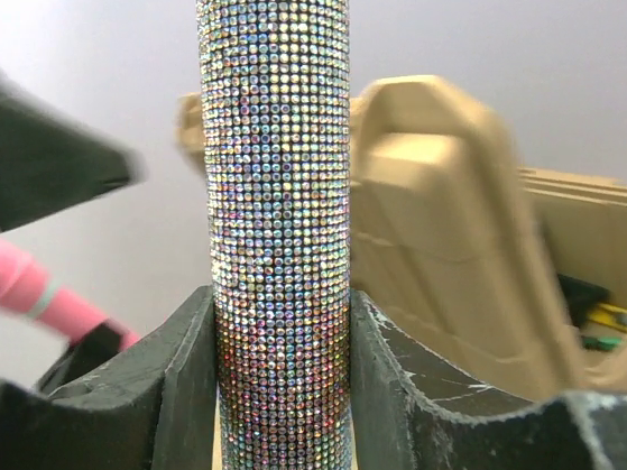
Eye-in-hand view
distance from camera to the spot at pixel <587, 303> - 56 centimeters
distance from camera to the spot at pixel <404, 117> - 26 centimeters
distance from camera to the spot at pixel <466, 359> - 35 centimeters
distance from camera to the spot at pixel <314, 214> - 12 centimeters
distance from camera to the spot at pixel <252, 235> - 11 centimeters
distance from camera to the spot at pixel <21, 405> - 4 centimeters
